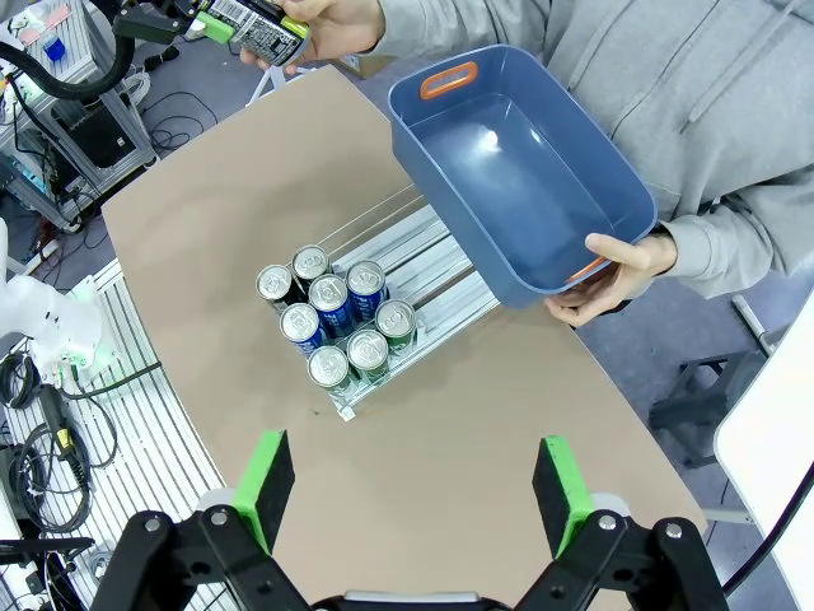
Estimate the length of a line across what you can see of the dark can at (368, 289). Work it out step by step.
True span ~ 4.8 cm
Edge pixels: (350, 294), (385, 285)
Span in pixels = sqrt((385 - 350)**2 + (294 - 285)**2) = 36 px
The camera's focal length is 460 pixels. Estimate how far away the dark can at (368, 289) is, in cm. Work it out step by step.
Depth = focal length * true span / span in pixels = 460 * 4.8 / 36 = 61.3 cm
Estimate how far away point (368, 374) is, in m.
0.585
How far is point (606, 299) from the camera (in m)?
0.452
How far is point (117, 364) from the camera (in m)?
0.838
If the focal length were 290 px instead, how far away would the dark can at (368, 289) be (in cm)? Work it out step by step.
Depth = focal length * true span / span in pixels = 290 * 4.8 / 36 = 38.7 cm
